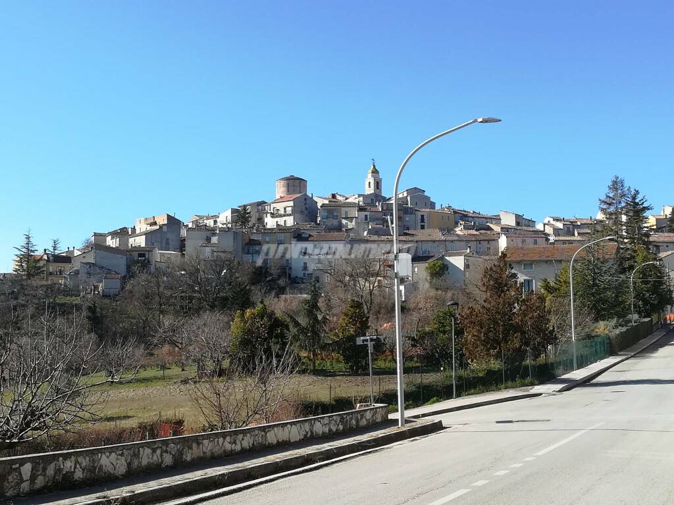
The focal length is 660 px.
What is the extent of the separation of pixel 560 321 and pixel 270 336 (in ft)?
74.1

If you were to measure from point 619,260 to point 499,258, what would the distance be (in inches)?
1768

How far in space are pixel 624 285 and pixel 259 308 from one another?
3717cm

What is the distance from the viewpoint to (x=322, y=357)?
5419cm

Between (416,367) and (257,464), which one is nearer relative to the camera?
(257,464)

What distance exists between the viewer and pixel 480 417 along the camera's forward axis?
2169cm

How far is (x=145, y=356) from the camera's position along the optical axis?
58562mm

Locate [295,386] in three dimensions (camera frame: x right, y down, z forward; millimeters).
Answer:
(-2637, 8452, 41375)

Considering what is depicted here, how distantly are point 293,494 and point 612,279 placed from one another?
56927 millimetres

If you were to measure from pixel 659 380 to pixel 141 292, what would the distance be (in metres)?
58.0

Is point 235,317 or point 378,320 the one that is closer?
point 235,317

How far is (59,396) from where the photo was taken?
13938 mm

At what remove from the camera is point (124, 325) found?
67250 mm

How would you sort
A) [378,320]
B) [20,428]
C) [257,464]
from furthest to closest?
[378,320]
[20,428]
[257,464]

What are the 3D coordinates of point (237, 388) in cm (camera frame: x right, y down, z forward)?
(-561, 764, 3688)

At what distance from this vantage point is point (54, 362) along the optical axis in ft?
50.4

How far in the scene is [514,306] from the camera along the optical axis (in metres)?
34.7

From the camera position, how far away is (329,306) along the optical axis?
2835 inches

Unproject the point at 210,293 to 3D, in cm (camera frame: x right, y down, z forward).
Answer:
(-1462, 477, 7606)

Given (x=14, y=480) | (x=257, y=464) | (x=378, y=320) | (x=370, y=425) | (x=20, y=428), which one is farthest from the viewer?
(x=378, y=320)

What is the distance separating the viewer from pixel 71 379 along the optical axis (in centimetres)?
1623

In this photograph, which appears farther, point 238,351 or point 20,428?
point 238,351

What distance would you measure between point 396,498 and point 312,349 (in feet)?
144
